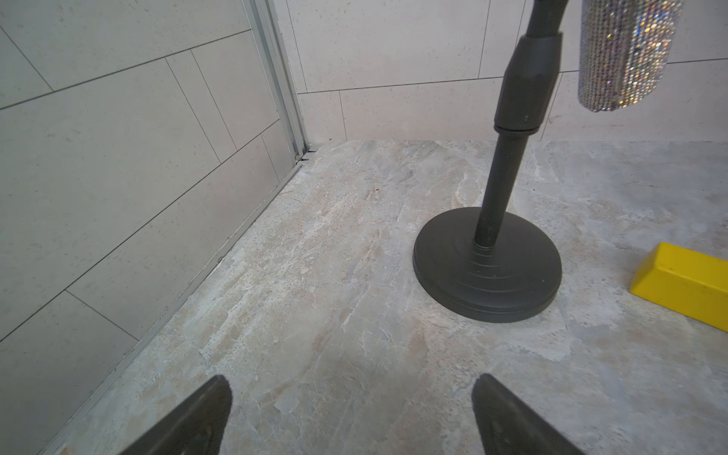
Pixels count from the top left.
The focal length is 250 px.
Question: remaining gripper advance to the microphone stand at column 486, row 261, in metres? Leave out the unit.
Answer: 0.105

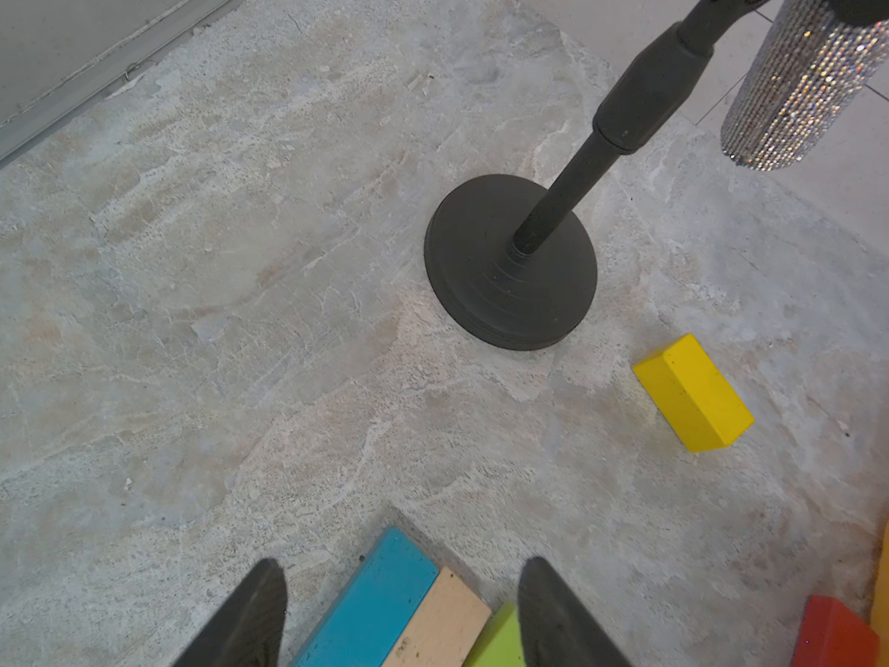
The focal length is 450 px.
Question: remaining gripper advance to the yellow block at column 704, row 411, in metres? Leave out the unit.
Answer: 0.135

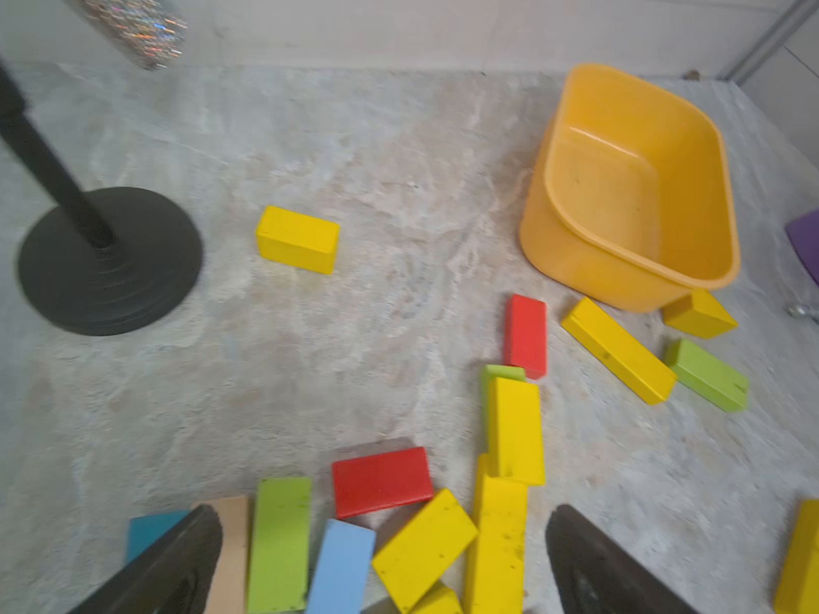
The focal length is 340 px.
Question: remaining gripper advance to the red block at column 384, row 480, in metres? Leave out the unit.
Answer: 0.076

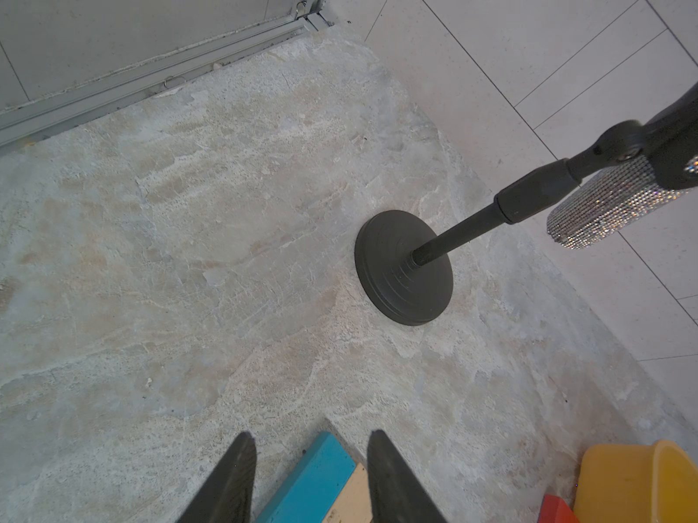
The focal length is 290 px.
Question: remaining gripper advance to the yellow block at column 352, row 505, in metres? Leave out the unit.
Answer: 0.046

